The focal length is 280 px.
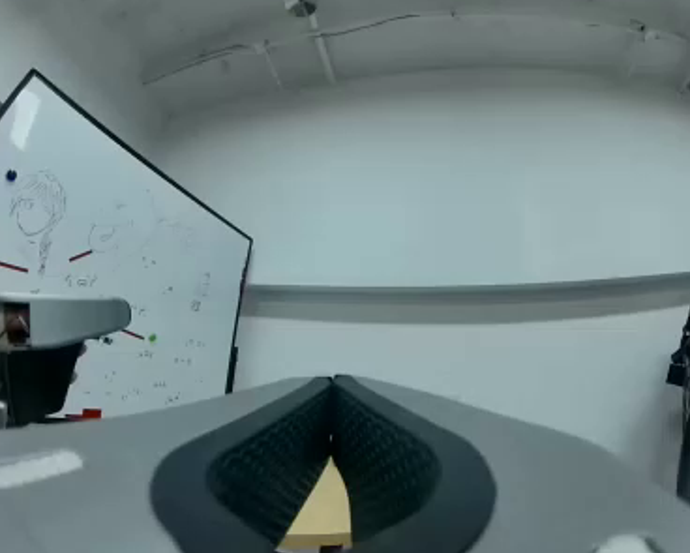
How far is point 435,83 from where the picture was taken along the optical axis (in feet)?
5.319

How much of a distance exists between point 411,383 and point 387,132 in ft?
4.618

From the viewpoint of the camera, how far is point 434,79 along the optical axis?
163.7cm

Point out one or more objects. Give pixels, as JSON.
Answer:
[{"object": "yellow table", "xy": [317, 508]}]

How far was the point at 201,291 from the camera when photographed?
1.124m

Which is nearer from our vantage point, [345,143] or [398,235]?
[398,235]

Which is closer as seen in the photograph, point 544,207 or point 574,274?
point 574,274

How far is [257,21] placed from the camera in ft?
4.915

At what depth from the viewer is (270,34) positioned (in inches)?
59.27

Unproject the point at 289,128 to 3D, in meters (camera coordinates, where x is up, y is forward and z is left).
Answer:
(1.026, 1.769, 0.384)

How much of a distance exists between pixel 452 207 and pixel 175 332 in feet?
4.477

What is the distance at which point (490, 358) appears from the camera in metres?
1.245

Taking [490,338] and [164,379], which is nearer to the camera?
[164,379]

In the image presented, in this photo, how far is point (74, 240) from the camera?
62.4 centimetres

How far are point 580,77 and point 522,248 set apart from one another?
1556mm

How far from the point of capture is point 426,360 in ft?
4.291

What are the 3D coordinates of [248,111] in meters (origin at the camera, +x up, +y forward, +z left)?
(1.306, 1.942, 0.774)

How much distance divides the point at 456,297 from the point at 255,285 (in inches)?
40.62
